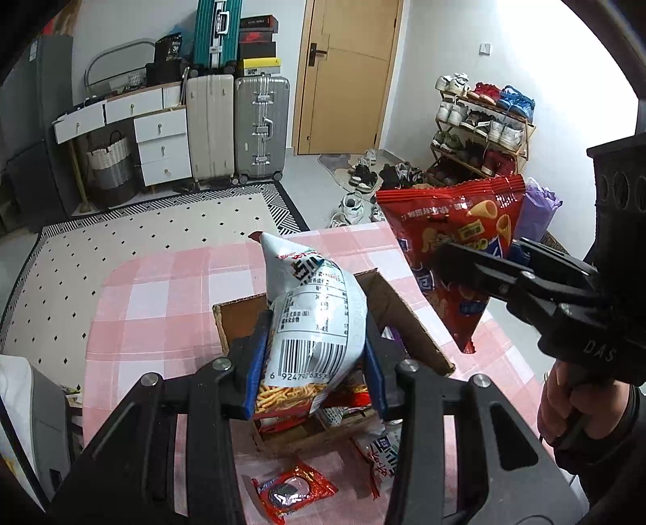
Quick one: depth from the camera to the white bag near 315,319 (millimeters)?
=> 91 mm
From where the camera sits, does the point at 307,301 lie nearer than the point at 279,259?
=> yes
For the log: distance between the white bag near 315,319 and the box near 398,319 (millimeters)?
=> 275 mm
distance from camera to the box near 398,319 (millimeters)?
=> 330 mm
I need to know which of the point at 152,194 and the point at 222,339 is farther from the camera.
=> the point at 152,194
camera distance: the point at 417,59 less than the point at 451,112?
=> no
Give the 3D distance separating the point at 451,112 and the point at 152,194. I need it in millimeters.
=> 2612 mm
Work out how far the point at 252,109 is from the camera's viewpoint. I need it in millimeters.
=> 1620 mm
